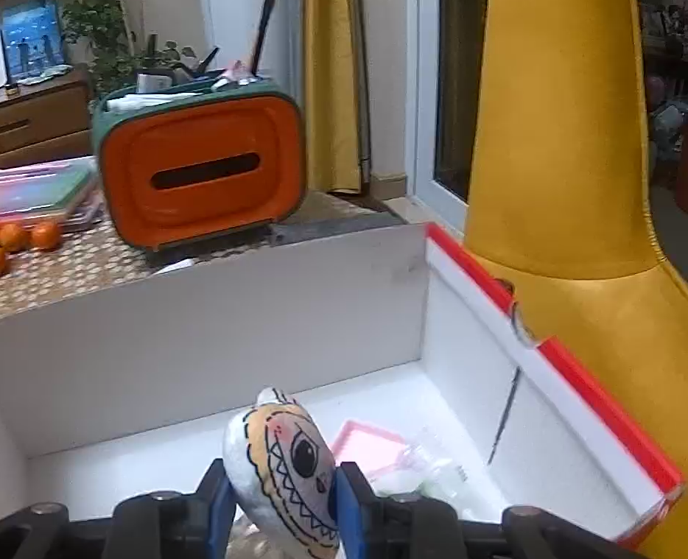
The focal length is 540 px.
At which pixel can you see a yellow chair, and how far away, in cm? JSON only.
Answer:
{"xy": [580, 137], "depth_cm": 40.3}

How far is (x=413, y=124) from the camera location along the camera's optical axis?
158.1 cm

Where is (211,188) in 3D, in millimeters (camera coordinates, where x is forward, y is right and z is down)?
(481, -117, -83)

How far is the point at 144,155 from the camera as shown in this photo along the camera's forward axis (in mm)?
441

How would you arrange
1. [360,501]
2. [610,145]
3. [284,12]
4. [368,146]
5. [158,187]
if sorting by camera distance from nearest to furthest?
[360,501] < [610,145] < [158,187] < [284,12] < [368,146]

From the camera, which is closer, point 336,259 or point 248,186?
point 336,259

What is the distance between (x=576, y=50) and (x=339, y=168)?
4.256ft

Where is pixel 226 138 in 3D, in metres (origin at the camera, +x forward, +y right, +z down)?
(0.465, -0.100, -0.125)

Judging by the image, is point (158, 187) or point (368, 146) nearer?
point (158, 187)

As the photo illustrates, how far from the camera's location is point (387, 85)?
1579 mm

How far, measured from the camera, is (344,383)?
358 millimetres

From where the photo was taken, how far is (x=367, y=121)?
163.5 centimetres

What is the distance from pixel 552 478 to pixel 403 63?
1464 millimetres

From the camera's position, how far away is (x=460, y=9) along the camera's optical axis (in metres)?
1.413

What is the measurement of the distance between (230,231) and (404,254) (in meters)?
0.233

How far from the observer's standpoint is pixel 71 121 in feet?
4.805

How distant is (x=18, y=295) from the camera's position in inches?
18.17

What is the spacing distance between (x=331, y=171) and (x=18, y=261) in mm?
1223
